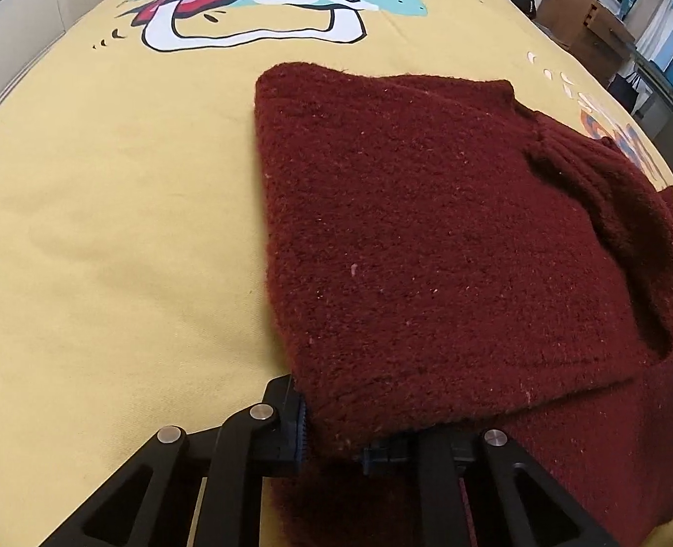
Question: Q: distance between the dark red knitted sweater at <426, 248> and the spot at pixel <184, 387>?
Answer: 110 mm.

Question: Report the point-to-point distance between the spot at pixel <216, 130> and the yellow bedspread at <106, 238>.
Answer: 87 mm.

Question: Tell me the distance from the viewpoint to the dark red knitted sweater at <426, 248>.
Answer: 113 mm.

